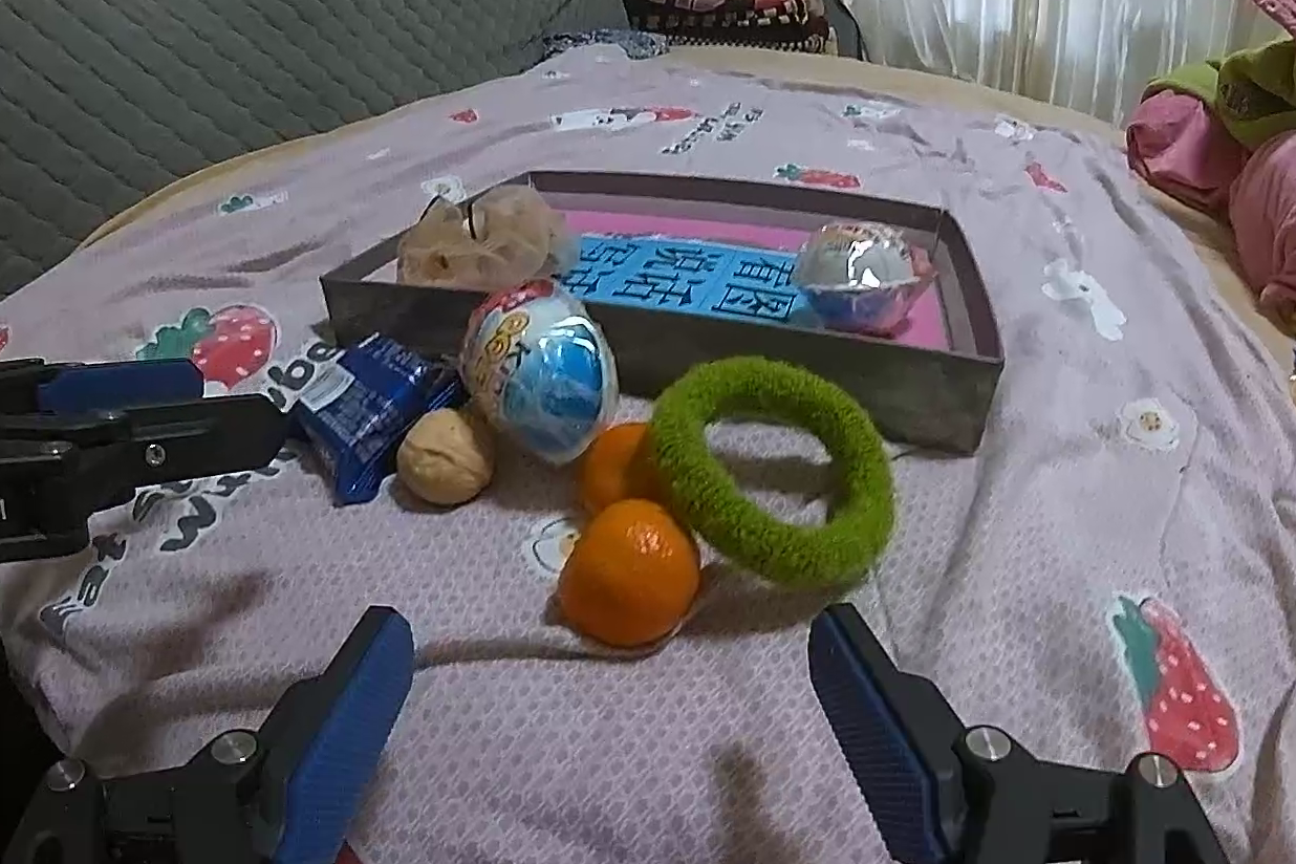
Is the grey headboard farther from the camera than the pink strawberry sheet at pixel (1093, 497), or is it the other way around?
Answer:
The grey headboard.
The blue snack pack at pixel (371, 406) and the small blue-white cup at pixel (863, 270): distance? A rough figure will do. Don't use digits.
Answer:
Nineteen centimetres.
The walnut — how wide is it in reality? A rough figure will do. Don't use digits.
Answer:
Three centimetres.
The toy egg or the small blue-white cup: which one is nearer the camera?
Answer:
The toy egg.
